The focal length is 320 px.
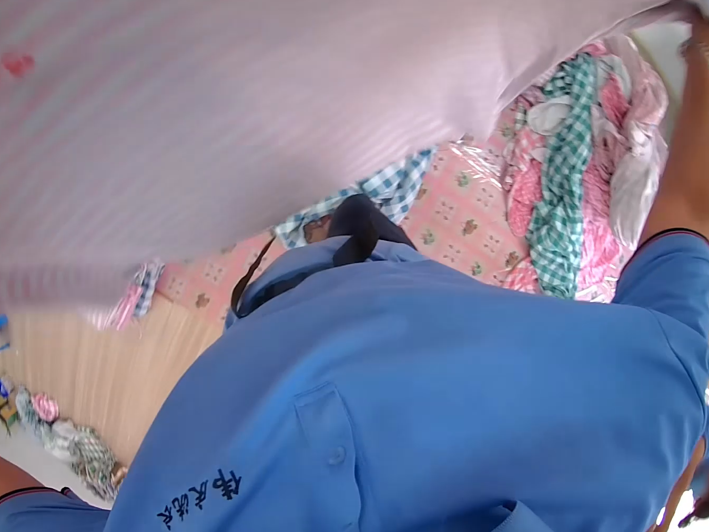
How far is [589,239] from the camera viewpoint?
1305 mm

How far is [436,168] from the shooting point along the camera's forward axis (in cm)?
127.1

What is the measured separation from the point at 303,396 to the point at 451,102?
640mm

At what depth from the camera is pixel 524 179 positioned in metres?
1.259

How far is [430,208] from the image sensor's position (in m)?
1.318

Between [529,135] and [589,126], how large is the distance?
1.012ft

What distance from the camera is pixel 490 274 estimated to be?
1.420 meters

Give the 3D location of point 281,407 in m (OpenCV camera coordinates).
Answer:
(-0.042, 0.085, 0.176)

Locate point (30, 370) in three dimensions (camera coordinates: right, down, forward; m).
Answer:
(-2.503, 0.865, 1.449)

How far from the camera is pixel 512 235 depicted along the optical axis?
1.361 m

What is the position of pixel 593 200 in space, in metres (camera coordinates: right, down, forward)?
(1.120, -0.288, 1.169)

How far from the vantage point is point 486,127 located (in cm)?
72.3

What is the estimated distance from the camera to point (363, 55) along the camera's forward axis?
35.7cm

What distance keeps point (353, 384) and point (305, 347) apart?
43mm

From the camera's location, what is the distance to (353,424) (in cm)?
16.6
